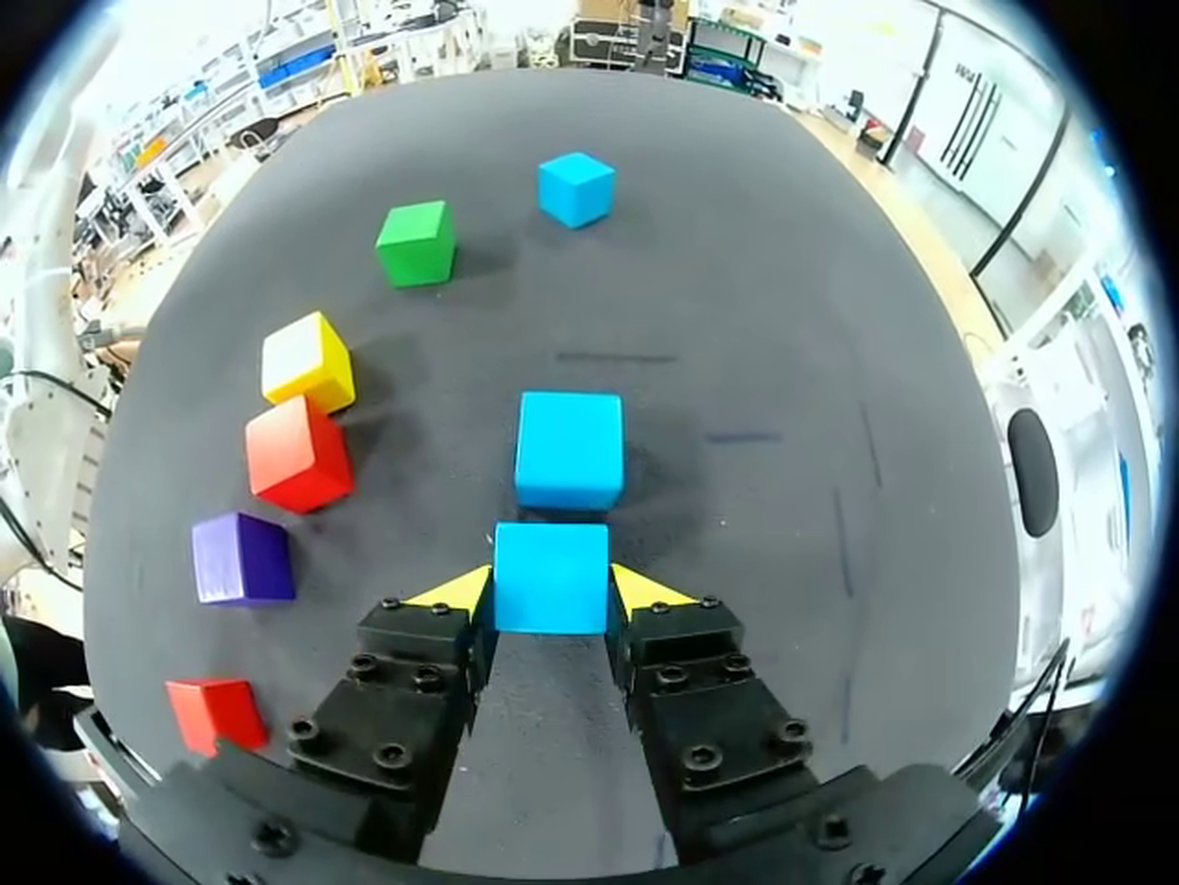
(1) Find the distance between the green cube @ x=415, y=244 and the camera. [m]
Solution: 0.151
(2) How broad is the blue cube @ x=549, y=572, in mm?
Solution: 29
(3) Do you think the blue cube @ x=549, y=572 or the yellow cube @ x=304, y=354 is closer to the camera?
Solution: blue cube
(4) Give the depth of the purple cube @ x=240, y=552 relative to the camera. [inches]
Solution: 3.6
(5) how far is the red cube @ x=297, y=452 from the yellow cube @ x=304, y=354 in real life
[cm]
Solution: 4.0
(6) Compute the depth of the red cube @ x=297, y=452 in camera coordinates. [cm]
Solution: 10.6
